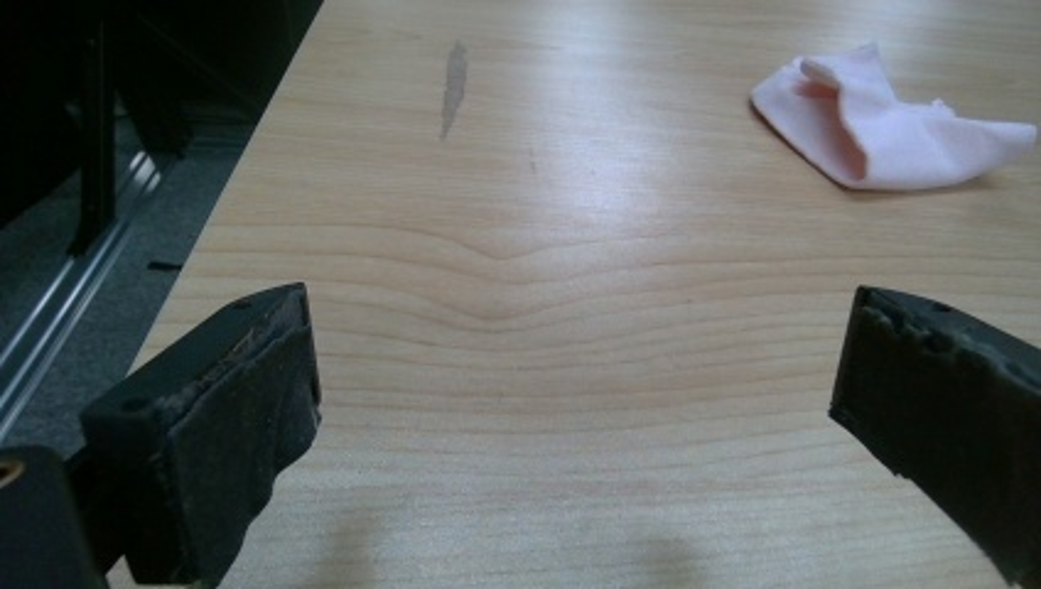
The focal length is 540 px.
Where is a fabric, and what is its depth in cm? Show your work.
Location: (887, 143)
Opposite edges: (776, 72), (977, 176)
Span in the image = sqrt((977 - 776)^2 + (176 - 72)^2) = 226 px
True span ≈ 9.4 cm
Distance = focal length * true span / span in the image = 540 * 9.4 / 226 = 22.5 cm
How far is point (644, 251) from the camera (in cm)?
17.8
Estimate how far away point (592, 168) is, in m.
0.207
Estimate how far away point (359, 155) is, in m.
0.197
